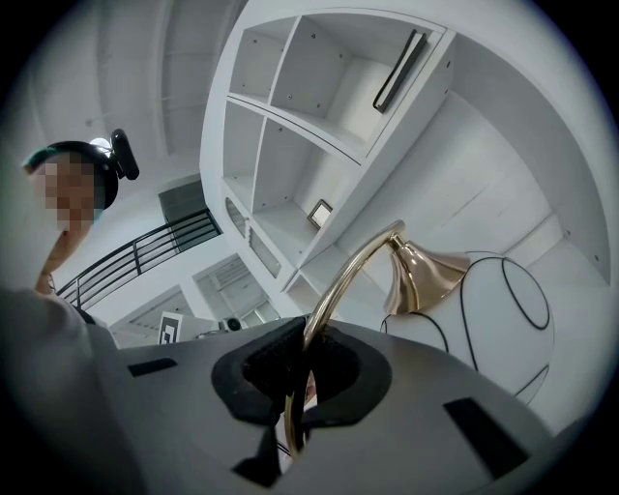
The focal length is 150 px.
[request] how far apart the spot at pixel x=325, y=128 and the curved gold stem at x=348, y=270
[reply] 33.9cm.
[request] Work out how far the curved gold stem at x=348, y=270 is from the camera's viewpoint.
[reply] 9.6cm.
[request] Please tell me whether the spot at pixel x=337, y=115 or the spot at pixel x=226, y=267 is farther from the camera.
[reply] The spot at pixel x=226, y=267.
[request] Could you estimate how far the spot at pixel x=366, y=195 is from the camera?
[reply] 38.6cm.
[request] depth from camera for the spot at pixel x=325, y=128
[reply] 28.1cm.
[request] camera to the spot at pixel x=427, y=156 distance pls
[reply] 30.0cm.
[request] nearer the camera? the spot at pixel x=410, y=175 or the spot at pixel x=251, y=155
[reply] The spot at pixel x=410, y=175.
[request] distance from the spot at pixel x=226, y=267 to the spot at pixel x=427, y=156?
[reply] 290.6cm.
